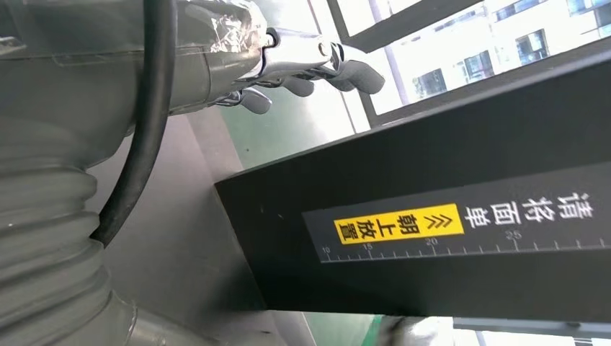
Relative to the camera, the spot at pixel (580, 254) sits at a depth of 17.0 centimetres.
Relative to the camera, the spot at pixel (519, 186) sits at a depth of 17.5 centimetres.
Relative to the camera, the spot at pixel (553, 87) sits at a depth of 15.4 centimetres.
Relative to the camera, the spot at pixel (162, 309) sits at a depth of 23.3 centimetres.
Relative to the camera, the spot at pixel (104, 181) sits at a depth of 22.0 centimetres.
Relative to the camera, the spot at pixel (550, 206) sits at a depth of 17.0 centimetres.
